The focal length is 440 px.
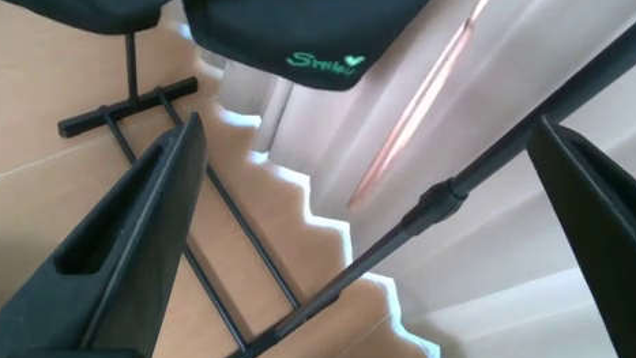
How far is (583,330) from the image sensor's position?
0.723 meters

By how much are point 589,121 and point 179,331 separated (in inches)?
37.98

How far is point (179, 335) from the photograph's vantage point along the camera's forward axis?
42.24 inches

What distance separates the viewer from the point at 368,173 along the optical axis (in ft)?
3.398

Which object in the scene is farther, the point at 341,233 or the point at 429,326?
the point at 341,233

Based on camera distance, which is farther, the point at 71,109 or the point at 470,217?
the point at 71,109

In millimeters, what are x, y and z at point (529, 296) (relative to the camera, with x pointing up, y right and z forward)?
(-208, 375, 772)

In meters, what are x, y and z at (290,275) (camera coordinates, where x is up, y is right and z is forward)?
(-0.261, -0.072, 1.214)

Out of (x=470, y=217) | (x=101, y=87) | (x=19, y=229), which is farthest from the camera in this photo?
(x=101, y=87)

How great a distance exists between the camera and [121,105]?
1263 mm

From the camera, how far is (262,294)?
3.835 feet

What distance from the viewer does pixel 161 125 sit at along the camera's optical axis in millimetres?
1306

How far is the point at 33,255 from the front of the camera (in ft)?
3.443

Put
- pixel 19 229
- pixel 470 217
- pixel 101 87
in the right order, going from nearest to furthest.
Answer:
pixel 470 217 < pixel 19 229 < pixel 101 87

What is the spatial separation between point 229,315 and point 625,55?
1037mm

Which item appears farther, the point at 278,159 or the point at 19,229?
the point at 278,159

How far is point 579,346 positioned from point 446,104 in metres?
0.475

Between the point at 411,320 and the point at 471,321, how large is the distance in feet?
0.662

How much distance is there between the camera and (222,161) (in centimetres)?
131.3

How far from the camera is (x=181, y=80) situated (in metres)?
1.381

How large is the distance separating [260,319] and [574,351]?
2.319 ft

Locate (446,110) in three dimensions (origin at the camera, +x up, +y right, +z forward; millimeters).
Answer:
(123, 232, 780)

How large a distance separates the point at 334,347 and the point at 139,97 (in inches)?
34.98
